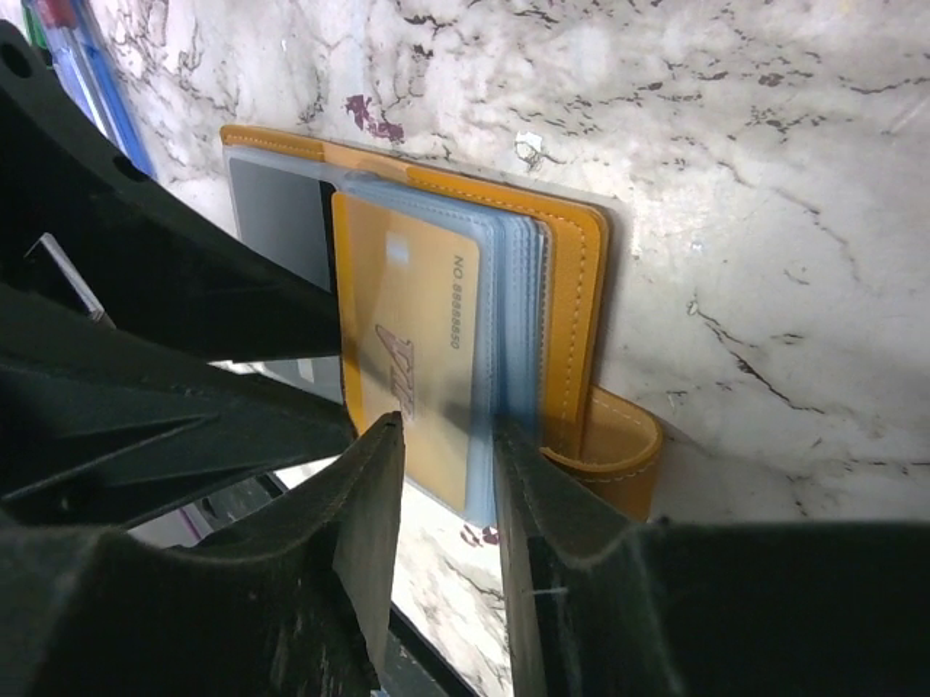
If the card holder near (602, 439) stays put, which way does the yellow credit card near (404, 269) go to reach it, right or left?
right

quick one: in the image, would the yellow credit card near (404, 269) go down or up to get to the card holder near (602, 439)?
down

